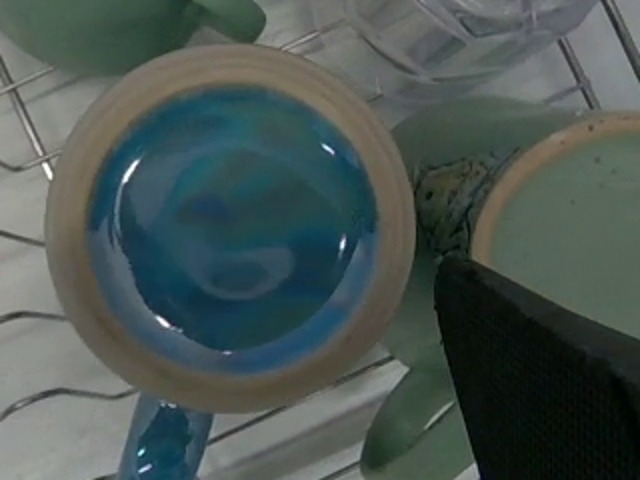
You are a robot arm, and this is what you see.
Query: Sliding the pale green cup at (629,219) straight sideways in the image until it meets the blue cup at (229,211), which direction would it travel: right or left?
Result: Left
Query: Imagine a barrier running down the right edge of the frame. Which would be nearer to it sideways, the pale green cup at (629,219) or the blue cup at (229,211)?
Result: The pale green cup
